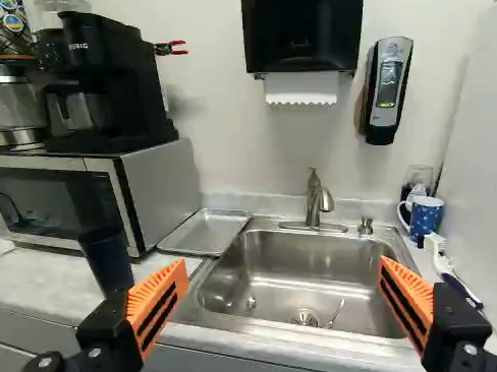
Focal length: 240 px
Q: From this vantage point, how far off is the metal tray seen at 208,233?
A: Close to 910 mm.
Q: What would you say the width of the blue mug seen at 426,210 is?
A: I'd put it at 153 mm.
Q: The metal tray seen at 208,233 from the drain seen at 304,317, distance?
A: Around 451 mm.
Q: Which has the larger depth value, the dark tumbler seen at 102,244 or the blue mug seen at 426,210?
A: I'd go with the blue mug.
